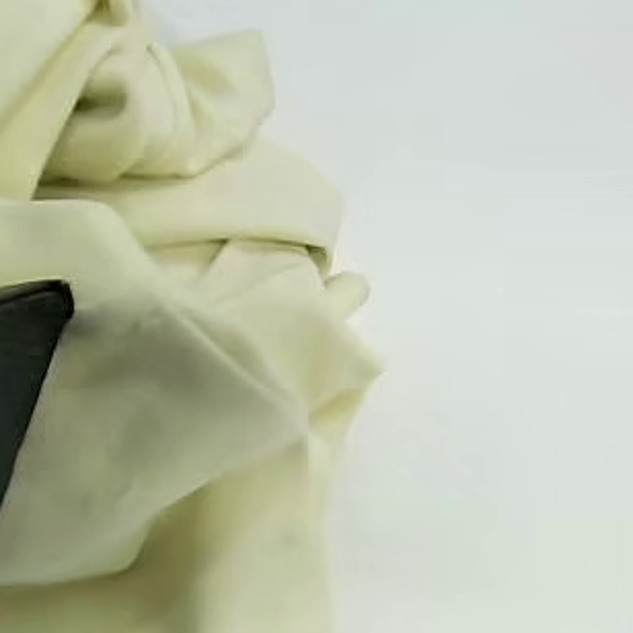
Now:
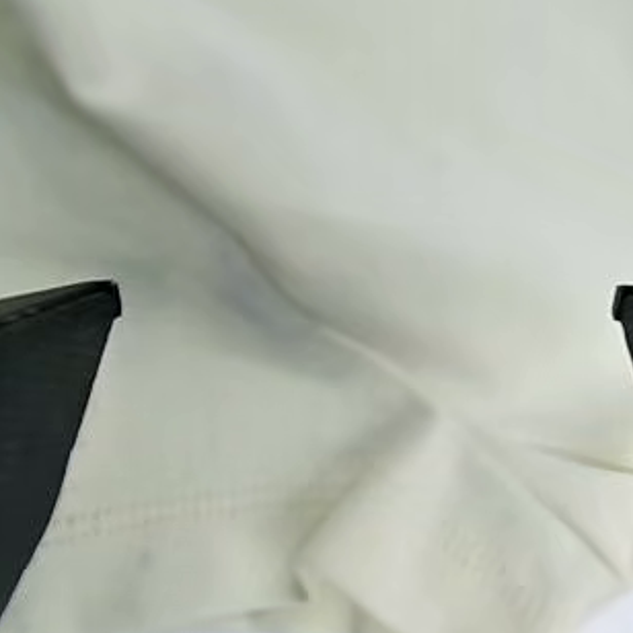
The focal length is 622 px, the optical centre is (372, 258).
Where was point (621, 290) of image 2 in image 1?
on the gripper
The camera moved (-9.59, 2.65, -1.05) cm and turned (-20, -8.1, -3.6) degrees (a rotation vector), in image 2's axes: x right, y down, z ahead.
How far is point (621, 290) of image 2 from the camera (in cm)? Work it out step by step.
In image 1: it moves with the camera, so can't triangulate
Depth by eye ~ 10.2 cm
